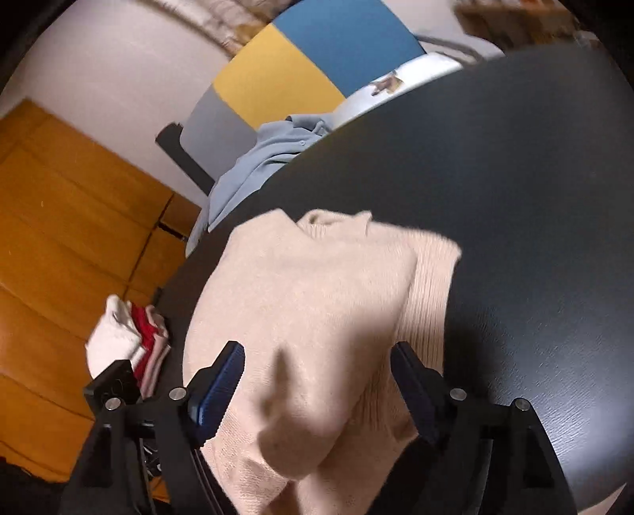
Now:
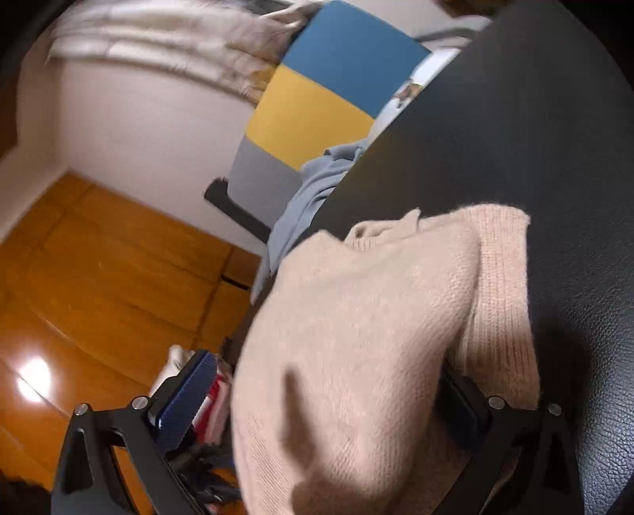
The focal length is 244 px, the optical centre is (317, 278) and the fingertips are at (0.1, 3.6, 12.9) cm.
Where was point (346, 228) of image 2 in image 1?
[300, 208]
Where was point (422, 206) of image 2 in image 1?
[374, 207]
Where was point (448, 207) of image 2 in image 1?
[397, 221]
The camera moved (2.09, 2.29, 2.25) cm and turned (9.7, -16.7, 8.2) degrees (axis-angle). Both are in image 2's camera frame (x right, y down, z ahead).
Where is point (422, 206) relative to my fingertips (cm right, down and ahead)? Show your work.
In image 1: (374, 207)
Lens distortion: too large to triangulate
Estimated depth: about 19.5 cm
Right of the camera: about 9.3 cm
Down from the camera: about -6.3 cm
From the fingertips = (right, down, depth) - fingertips = (9.3, -6.3, 19.5) - (0.1, 3.6, 12.9) = (9.2, -9.9, 6.6) cm
Is that point where the fingertips would close? no
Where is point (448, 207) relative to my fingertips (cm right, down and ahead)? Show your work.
In image 1: (397, 221)
Lens distortion: too large to triangulate
Estimated depth: about 16.4 cm
Right of the camera: about 10.2 cm
Down from the camera: about -5.5 cm
From the fingertips = (right, down, depth) - fingertips = (10.2, -5.5, 16.4) - (0.1, 3.6, 12.9) = (10.1, -9.1, 3.5) cm
Is that point where the fingertips would close? no
